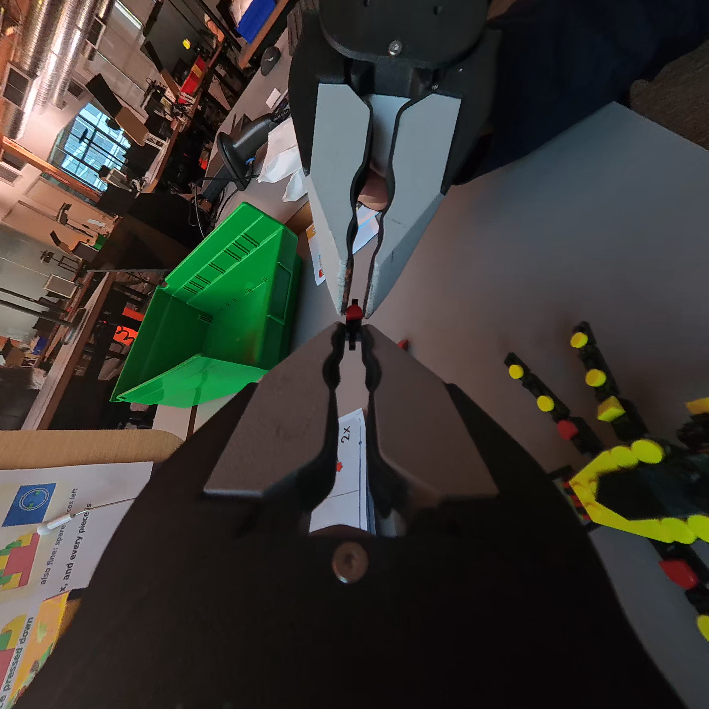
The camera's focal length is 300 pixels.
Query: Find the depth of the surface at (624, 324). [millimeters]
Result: 163
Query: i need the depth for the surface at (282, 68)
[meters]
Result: 0.879
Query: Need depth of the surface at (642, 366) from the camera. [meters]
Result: 0.152
